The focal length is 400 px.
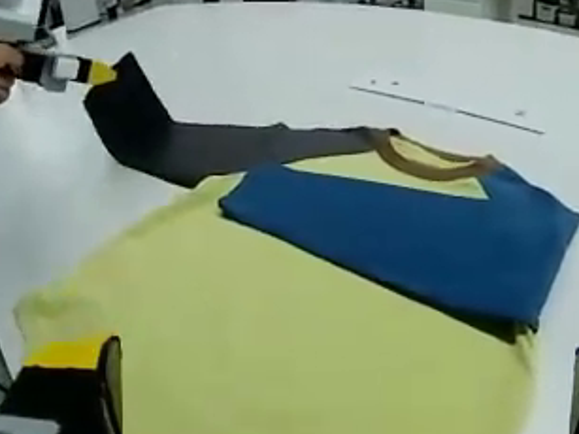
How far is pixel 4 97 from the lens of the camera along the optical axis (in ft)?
1.056

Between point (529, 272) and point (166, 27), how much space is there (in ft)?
4.428

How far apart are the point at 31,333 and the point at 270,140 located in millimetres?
345

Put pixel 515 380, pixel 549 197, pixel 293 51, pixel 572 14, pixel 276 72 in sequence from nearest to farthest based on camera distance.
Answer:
pixel 515 380
pixel 549 197
pixel 276 72
pixel 293 51
pixel 572 14

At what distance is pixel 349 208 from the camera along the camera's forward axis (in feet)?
1.177

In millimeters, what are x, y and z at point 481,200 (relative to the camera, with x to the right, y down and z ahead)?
(177, -11, 338)

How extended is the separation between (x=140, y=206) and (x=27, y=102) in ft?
2.271

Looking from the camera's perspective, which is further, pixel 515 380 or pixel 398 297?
pixel 398 297

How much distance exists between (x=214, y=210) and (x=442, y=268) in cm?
22.0

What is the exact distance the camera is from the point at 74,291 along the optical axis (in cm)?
32.2

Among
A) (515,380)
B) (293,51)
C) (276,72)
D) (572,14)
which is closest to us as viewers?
(515,380)

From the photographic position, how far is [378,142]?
1.433 ft

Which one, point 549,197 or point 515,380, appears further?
point 549,197

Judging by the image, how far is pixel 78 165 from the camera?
50.7cm

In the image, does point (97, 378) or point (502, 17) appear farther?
point (502, 17)

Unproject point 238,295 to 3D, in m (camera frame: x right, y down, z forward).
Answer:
(-0.040, 0.061, 0.304)

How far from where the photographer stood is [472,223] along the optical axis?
0.316 m

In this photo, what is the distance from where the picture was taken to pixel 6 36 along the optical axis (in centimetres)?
27.6

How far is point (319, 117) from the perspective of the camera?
0.521 m

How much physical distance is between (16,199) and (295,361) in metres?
0.452

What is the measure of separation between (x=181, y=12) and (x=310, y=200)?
147.0cm

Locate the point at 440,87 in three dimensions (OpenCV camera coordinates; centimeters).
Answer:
(23.1, -19.6, 55.7)

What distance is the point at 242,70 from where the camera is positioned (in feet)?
2.349
